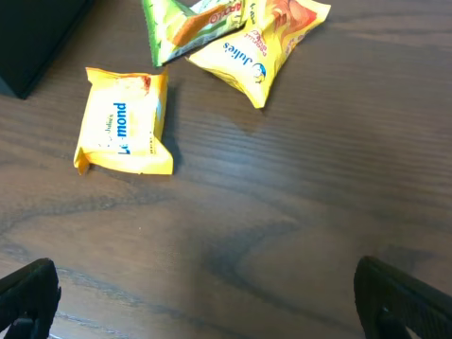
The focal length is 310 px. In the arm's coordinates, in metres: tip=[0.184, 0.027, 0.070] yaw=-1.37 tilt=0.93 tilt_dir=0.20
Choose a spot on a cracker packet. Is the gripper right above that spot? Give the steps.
Cracker packet: at (183, 26)
Where the gripper would land: (201, 305)
Gap right in the picture ≈ -0.015 m
Gap up in the picture ≈ 0.187 m
Picture right, in the arm's axes = (cos(yaw), sin(yaw)) = (cos(-1.37), sin(-1.37)) = (0.199, -0.980)
Picture up, in the arm's axes = (-sin(yaw), cos(yaw)) = (0.980, 0.199)
Move = gap right · picture right + gap up · picture up = -0.015 · (0.199, -0.980) + 0.187 · (0.980, 0.199) = (0.180, 0.052) m
Goal = tip + move = (0.184, 0.027) + (0.180, 0.052) = (0.364, 0.079) m
Distance to move = √(0.180² + 0.052²) = 0.187 m
Lined up (within 0.02 m)? 0.187 ≥ 0.02, so no
